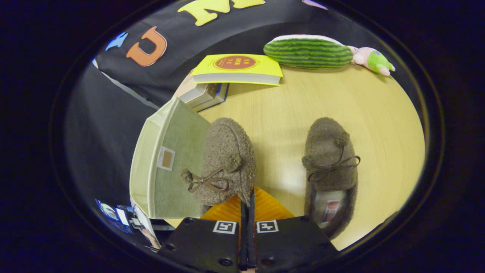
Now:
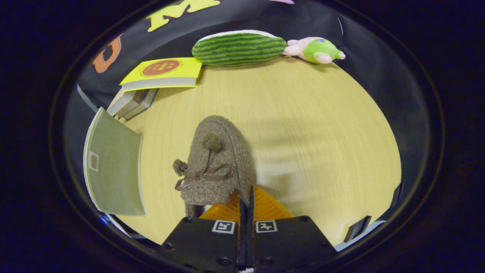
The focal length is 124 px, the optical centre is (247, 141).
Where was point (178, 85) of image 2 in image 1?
[261, 82]
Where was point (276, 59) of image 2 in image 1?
[346, 66]
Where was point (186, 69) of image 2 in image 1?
[266, 67]
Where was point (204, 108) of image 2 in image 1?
[297, 109]
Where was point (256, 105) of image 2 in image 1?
[345, 112]
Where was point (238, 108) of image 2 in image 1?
[331, 113]
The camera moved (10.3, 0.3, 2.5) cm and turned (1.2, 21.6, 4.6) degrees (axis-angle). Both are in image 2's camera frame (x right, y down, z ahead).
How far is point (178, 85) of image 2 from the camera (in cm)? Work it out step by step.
In image 1: (261, 82)
Lens distortion: too large to triangulate
Estimated depth ≈ 28.3 cm
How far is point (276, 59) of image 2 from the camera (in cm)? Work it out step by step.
In image 1: (346, 66)
Lens distortion: too large to triangulate
Estimated depth ≈ 32.2 cm
